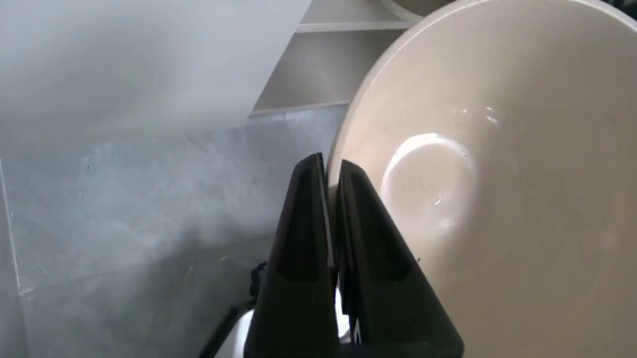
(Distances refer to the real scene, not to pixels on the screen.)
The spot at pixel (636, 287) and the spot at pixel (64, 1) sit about 361 mm from each other.
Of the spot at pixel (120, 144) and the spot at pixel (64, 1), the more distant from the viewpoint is the spot at pixel (120, 144).
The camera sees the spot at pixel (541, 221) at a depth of 165 mm.
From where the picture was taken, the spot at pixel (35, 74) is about 322 mm away.
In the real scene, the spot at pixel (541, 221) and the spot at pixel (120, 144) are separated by 725 mm, point to point.
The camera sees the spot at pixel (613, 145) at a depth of 149 mm.
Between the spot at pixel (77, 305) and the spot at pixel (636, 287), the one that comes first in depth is the spot at pixel (636, 287).
